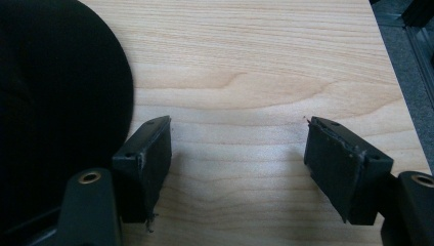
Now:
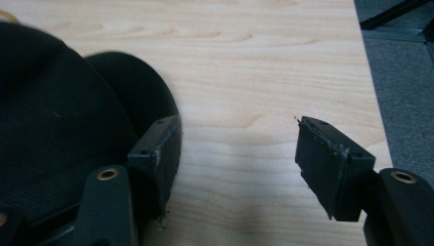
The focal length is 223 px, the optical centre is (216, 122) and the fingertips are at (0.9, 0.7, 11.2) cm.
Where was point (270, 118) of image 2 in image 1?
[255, 75]
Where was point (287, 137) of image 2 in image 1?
[277, 98]
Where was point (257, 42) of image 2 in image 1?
out of view
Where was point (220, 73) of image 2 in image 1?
[189, 24]
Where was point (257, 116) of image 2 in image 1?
[237, 73]
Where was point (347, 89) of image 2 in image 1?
[350, 40]
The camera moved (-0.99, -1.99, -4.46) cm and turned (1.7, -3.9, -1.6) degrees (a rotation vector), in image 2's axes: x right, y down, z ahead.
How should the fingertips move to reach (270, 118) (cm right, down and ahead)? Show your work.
In image 1: (255, 75)
Lens distortion: small
With the camera's turn undone = (255, 75) rotated by (-1.7, 3.9, 1.6) degrees = (272, 83)
Shift in y = 83 - 118 = -35 px
Pixels from centre = 83 - 122 = -39 px
Depth = (focal length × move down - pixels from centre × move ahead) / shift = (223 × (-1.99) - (-39) × (-4.46)) / (-35) = (-443.77 - 173.94) / (-35) = -617.71 / (-35) = 17.6 cm
Right of the camera = (x - centre x) × depth / focal length = (270 - 216) × 17.6 / 223 = 4.3 cm
Down from the camera = (y - centre y) × depth / focal length = (118 - 122) × 17.6 / 223 = -0.3 cm
Offset = (right, down, depth) - fingertips = (4.3, -0.3, 17.6) - (0.9, 0.7, 11.2) = (3.4, -1.0, 6.4) cm
Between the fingers? no
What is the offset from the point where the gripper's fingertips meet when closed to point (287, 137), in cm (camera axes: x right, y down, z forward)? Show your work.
In image 1: (277, 98)
Lens distortion: small
With the camera's turn undone = (277, 98) rotated by (-1.7, 3.9, 1.6) degrees = (294, 106)
Shift in y = 106 - 137 = -31 px
Pixels from centre = 106 - 122 = -16 px
Depth = (focal length × move down - pixels from centre × move ahead) / shift = (223 × (-1.99) - (-16) × (-4.46)) / (-31) = (-443.77 - 71.36) / (-31) = -515.13 / (-31) = 16.6 cm
Right of the camera = (x - centre x) × depth / focal length = (287 - 216) × 16.6 / 223 = 5.3 cm
Down from the camera = (y - centre y) × depth / focal length = (137 - 122) × 16.6 / 223 = 1.1 cm
Offset = (right, down, depth) - fingertips = (5.3, 1.1, 16.6) - (0.9, 0.7, 11.2) = (4.4, 0.4, 5.4) cm
Between the fingers? no
